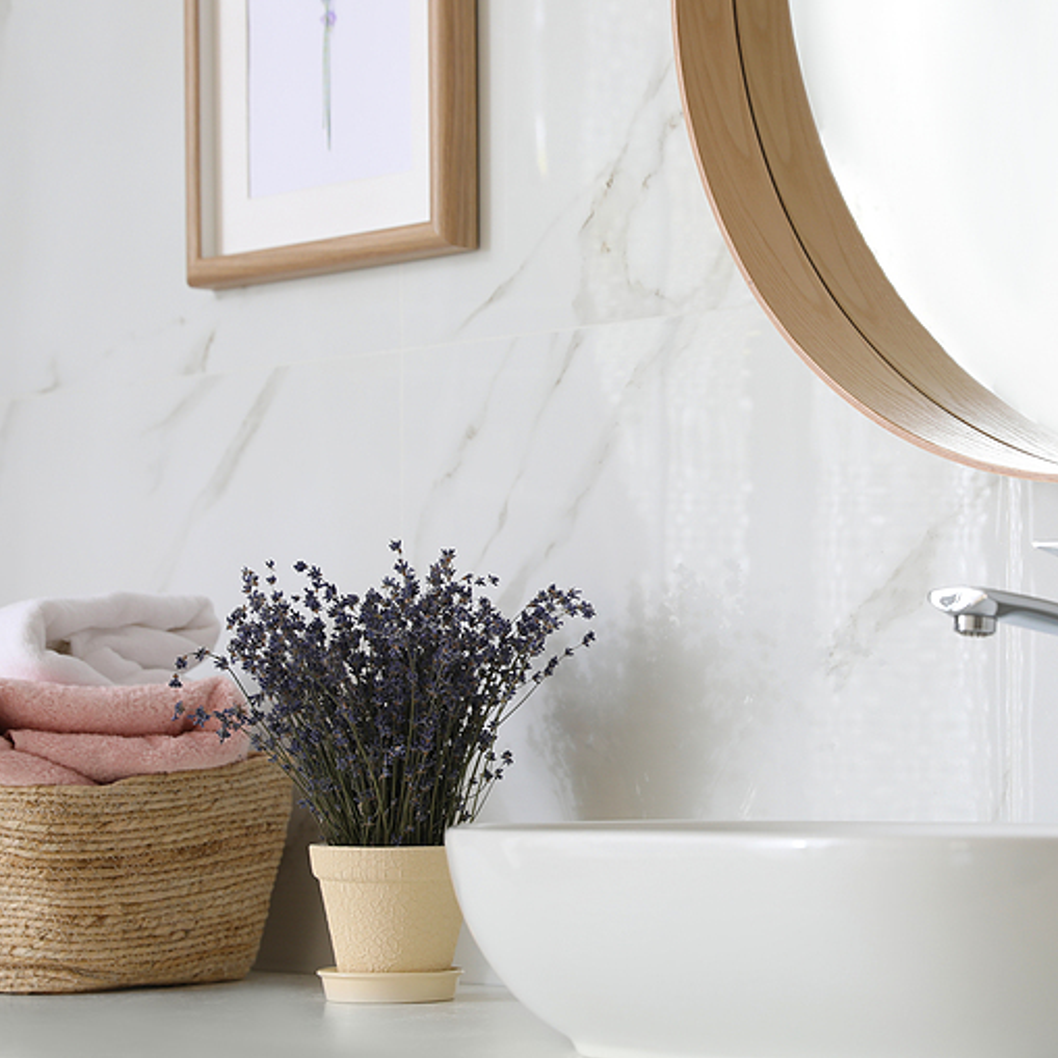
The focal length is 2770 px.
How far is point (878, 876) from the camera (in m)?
1.240
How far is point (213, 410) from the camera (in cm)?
193.2
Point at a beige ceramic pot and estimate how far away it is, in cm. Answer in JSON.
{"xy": [387, 909], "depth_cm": 163.2}
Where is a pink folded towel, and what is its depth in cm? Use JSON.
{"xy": [71, 730], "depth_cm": 169.6}
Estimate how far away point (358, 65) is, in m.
1.872
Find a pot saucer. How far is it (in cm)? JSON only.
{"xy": [389, 986], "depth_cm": 162.6}
